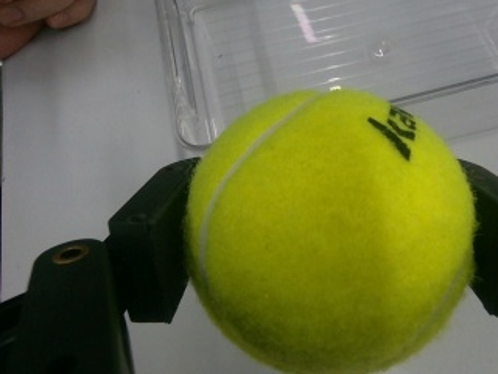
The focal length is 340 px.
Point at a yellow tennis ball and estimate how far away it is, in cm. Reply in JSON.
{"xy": [329, 223], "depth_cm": 6.4}
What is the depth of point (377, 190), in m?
0.066
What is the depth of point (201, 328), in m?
0.189
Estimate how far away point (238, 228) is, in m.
0.067
